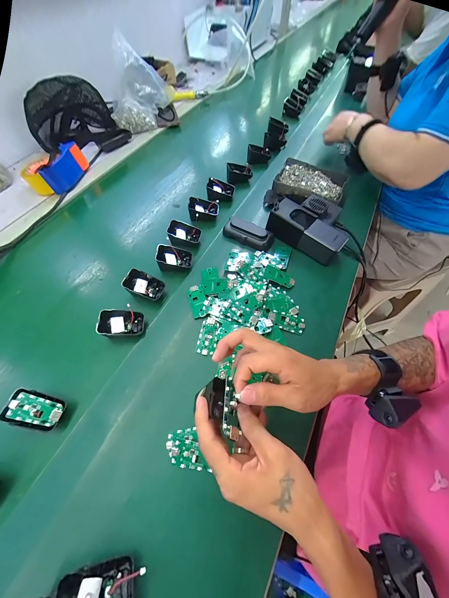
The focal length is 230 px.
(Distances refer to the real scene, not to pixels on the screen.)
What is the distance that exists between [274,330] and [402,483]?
0.832 feet

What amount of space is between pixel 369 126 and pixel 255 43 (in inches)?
58.81

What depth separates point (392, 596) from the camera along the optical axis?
0.642ft

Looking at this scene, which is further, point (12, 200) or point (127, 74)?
point (127, 74)

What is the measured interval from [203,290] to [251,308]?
0.097 m

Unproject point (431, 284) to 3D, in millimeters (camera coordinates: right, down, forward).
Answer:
(752, -52, 829)

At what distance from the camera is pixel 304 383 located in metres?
0.239

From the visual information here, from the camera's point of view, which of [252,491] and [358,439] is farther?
[358,439]

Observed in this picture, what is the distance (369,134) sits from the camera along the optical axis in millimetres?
521

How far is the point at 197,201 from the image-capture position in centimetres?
53.7

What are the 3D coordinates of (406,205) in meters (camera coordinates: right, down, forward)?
(0.477, -0.246, 0.599)

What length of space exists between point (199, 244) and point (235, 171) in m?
0.241

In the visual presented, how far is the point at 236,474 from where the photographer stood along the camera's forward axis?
202mm

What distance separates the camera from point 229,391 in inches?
10.06

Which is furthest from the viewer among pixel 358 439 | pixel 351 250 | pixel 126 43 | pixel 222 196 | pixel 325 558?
pixel 126 43

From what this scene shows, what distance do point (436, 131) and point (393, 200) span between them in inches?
6.25

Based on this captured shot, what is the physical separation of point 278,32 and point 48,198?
5.428 feet

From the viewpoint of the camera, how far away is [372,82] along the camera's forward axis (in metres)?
0.635

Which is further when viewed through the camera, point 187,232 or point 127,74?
point 127,74

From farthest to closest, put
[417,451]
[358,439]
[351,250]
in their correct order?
[351,250] > [358,439] > [417,451]

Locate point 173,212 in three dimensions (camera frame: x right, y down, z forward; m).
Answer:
(-0.126, -0.214, 0.567)

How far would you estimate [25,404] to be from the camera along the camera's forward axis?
31.5 centimetres

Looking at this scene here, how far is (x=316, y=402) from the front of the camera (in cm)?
24.4
